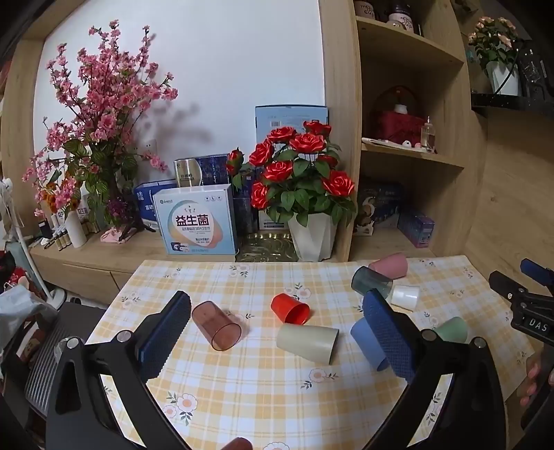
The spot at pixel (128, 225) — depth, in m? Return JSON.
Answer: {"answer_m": 0.855}
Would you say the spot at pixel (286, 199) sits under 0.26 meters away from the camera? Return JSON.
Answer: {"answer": false}
